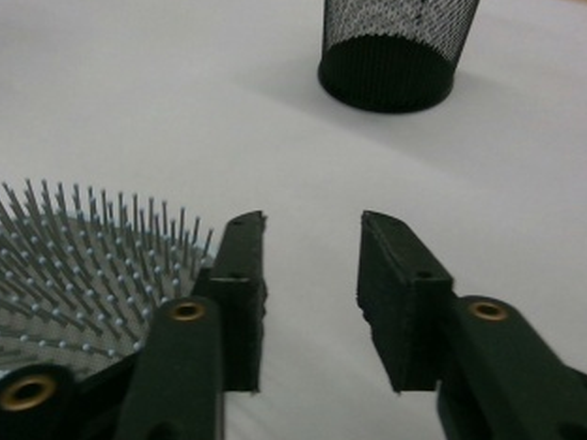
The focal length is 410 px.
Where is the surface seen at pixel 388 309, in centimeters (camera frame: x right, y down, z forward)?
(1.9, 1.8, 8.5)

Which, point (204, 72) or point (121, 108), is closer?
point (121, 108)

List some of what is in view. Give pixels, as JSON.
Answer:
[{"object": "bristles", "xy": [49, 267]}]

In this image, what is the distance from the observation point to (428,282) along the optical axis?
74 millimetres

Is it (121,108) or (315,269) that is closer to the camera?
(315,269)

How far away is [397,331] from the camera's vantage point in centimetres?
7.9

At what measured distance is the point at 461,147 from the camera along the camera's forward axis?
215 millimetres

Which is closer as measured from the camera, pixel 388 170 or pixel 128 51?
pixel 388 170

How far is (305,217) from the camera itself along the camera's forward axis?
186mm

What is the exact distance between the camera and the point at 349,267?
0.552 ft

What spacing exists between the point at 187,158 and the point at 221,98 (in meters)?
0.055

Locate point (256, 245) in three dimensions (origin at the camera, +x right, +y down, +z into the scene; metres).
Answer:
(-0.008, 0.005, 0.088)

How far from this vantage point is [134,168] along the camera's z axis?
0.680 feet

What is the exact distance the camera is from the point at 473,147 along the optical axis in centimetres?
21.5

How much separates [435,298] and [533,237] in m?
0.127

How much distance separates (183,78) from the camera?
26.2 centimetres

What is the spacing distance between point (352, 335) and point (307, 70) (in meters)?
0.182

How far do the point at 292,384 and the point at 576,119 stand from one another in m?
0.211
